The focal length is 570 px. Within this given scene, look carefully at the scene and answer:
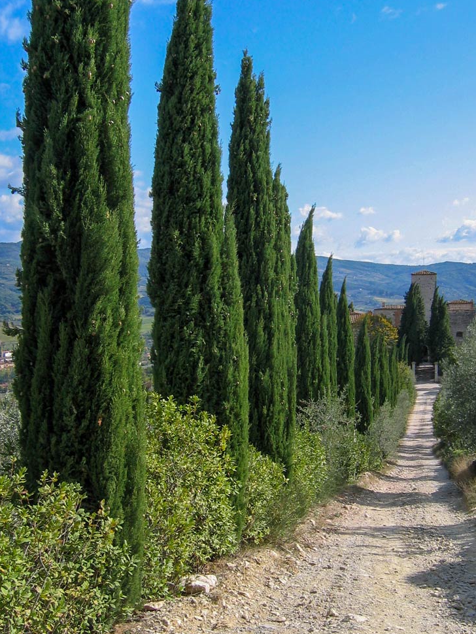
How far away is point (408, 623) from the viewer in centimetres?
521

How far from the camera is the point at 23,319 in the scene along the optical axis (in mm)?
4404

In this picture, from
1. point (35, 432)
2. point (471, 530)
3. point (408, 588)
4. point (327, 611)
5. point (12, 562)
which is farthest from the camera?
point (471, 530)

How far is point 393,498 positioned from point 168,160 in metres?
11.0

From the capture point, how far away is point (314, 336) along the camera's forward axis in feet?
46.8

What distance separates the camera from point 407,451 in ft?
89.0

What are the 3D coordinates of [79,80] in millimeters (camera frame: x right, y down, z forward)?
(-1252, -1870, 4545)

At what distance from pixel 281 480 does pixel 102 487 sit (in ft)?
14.5

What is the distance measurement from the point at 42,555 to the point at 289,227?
26.8ft

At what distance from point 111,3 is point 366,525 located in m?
9.39

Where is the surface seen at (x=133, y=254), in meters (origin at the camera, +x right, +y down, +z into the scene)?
(-0.85, -0.51, 4.68)

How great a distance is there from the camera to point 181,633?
4.32 m

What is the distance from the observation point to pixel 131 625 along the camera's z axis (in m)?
4.29

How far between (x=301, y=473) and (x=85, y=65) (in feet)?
22.6

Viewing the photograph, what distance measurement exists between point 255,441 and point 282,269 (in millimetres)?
3055

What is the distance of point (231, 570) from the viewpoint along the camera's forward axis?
602 centimetres

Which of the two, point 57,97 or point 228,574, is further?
point 228,574

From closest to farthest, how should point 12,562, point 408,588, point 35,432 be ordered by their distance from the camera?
point 12,562, point 35,432, point 408,588

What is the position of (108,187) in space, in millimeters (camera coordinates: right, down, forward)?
(-1035, -1042, 4602)

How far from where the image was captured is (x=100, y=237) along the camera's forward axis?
4302 millimetres

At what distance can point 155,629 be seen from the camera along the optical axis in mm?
4248

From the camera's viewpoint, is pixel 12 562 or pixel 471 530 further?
pixel 471 530

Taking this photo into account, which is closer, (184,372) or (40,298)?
(40,298)
